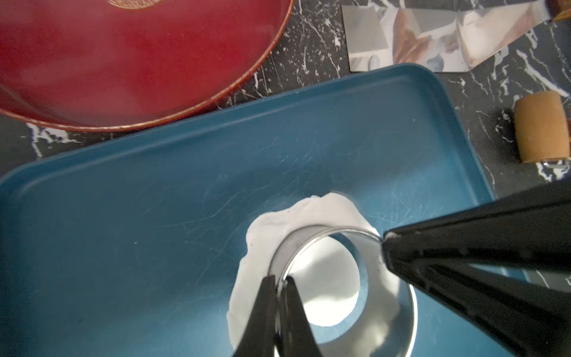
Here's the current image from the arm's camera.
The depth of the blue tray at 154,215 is 6.1 inches.
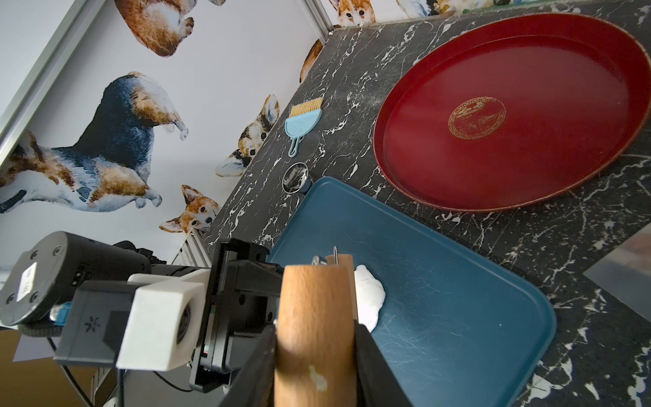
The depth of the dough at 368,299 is 13.0 inches.
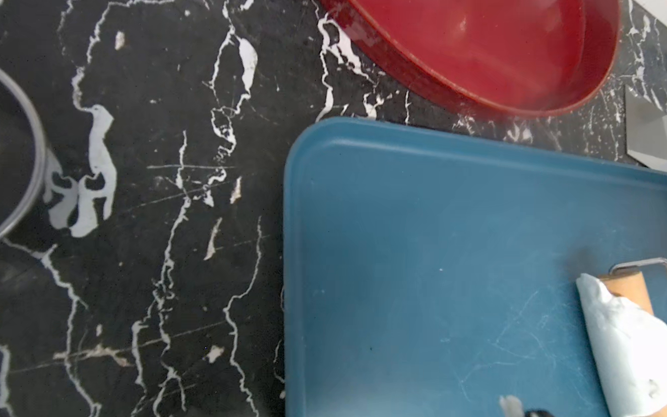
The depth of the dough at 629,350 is 7.2 inches.
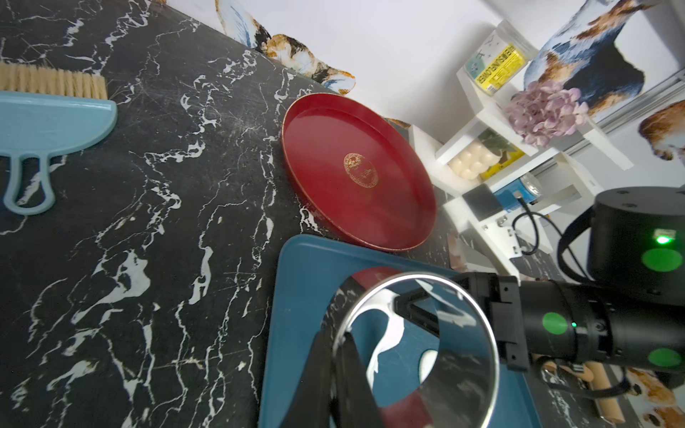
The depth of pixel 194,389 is 7.4 inches.
